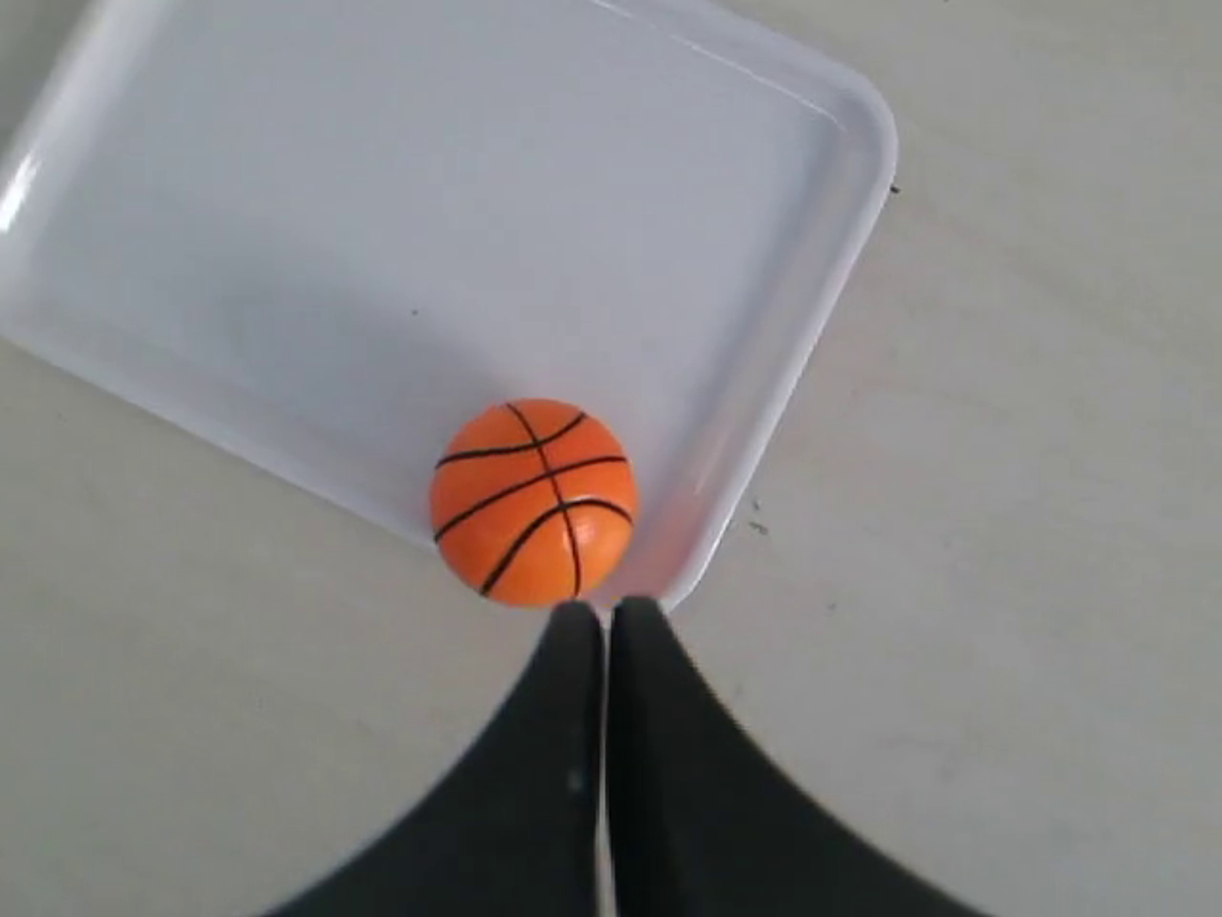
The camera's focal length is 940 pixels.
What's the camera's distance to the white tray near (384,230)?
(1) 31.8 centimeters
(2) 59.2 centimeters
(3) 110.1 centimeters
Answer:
(1) 31.8 centimeters
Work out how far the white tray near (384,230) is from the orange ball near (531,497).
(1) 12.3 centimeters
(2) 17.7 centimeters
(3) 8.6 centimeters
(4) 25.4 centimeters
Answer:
(1) 12.3 centimeters
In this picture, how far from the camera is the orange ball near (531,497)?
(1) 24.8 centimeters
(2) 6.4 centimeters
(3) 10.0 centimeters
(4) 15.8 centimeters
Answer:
(1) 24.8 centimeters
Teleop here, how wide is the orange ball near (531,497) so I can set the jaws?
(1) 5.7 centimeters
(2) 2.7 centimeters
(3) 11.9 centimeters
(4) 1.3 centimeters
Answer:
(1) 5.7 centimeters
